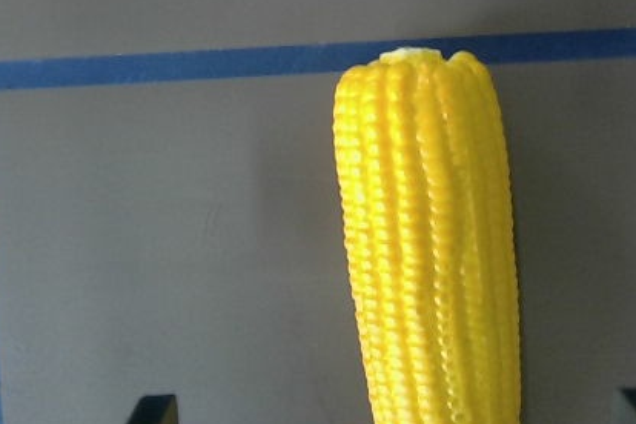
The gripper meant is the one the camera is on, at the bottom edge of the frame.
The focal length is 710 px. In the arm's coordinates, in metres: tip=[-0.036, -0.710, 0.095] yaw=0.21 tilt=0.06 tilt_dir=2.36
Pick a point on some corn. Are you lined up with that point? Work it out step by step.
Corn: pixel (420, 154)
Where the gripper would land: (383, 344)
Error right in the picture: about 0.011 m
Error up in the picture: about 0.055 m
Picture right, in the arm's axes = (cos(yaw), sin(yaw)) = (cos(0.21), sin(0.21)) = (0.978, 0.208)
Picture up, in the arm's axes = (-sin(yaw), cos(yaw)) = (-0.208, 0.978)
Move = error right * picture right + error up * picture up = 0.011 * (0.978, 0.208) + 0.055 * (-0.208, 0.978) = (-0.001, 0.056) m
Goal = tip + move = (-0.036, -0.710) + (-0.001, 0.056) = (-0.037, -0.654) m
Distance to move = sqrt((-0.001)^2 + 0.056^2) = 0.056 m
Lined up (within 0.02 m)? 0.056 >= 0.02, so no
